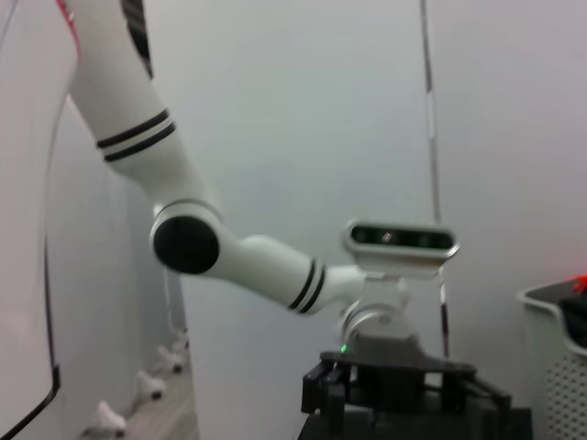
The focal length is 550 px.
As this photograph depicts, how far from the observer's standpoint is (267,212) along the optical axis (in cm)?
79.6

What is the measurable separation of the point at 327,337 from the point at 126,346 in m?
1.627

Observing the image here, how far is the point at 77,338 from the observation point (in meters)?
1.929

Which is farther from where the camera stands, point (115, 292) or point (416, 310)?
point (115, 292)

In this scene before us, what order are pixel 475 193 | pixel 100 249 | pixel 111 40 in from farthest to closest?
pixel 100 249
pixel 475 193
pixel 111 40

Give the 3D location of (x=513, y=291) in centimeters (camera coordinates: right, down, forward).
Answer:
(28.2, 9.2, 74.1)

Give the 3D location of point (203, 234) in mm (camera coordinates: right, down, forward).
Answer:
(-85, 11, 490)

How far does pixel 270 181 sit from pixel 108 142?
1.120ft

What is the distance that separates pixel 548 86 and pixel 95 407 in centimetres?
183.3

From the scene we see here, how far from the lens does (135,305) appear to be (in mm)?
2349

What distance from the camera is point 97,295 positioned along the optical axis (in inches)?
82.84

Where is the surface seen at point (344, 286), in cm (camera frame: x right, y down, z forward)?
(4.5, 6.6, 56.4)

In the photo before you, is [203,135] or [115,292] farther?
[115,292]

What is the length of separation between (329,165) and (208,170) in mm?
178

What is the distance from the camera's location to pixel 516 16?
707 mm

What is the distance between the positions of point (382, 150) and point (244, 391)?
412 mm

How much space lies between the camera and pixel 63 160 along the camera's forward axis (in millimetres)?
2076

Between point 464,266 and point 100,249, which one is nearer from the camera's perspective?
point 464,266

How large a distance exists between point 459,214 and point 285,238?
0.790 ft

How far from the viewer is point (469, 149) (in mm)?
733

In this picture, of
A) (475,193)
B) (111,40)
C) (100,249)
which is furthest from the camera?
(100,249)

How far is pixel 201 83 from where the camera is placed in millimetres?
797

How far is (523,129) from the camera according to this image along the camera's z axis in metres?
0.720
